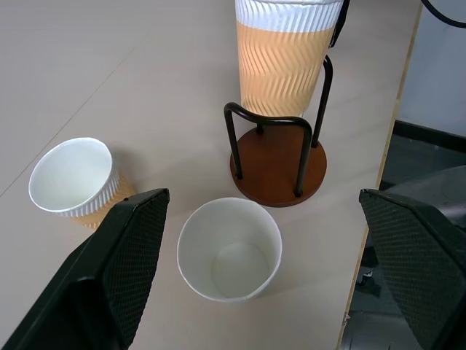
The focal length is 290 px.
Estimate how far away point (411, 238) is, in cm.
7.5
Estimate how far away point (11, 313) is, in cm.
27.7
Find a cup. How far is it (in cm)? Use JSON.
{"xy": [76, 181], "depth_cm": 28.0}
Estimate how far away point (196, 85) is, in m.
0.401
